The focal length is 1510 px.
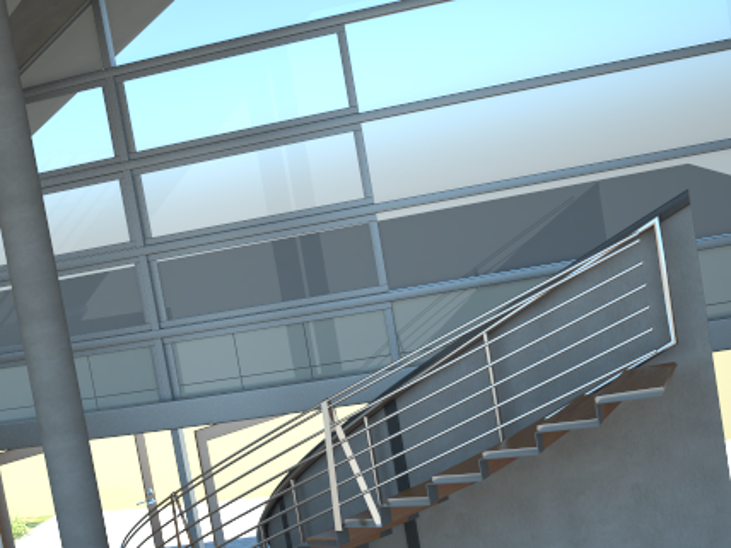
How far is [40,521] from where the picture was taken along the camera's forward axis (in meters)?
16.4

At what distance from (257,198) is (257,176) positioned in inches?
8.7

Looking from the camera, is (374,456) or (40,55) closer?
(374,456)

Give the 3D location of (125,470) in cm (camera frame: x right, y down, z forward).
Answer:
(-279, 229, 1744)

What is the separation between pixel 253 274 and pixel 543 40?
142 inches

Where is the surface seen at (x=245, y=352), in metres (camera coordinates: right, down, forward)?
(-1.24, 0.81, 15.59)

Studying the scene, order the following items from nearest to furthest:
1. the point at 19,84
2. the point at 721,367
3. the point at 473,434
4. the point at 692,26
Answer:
the point at 473,434 < the point at 19,84 < the point at 692,26 < the point at 721,367

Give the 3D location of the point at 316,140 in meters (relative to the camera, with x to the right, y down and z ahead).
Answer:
(-0.49, -1.32, 15.26)

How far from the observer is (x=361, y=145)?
15.2m

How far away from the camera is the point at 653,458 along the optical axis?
9623 millimetres

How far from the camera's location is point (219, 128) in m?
15.5

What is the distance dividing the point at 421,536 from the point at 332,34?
627 cm

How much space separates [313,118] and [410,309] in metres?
2.12

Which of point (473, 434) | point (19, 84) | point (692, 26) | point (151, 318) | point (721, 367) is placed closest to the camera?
point (473, 434)

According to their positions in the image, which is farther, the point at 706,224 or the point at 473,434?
the point at 706,224

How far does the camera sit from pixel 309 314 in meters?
15.4

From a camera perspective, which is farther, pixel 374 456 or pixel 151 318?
pixel 151 318

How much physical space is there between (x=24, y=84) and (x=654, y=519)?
29.7ft

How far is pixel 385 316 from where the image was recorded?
15.2m

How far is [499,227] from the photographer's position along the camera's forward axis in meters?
15.0

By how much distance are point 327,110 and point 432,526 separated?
591 centimetres

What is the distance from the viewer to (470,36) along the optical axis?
14956mm

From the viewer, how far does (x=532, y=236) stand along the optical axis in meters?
15.0
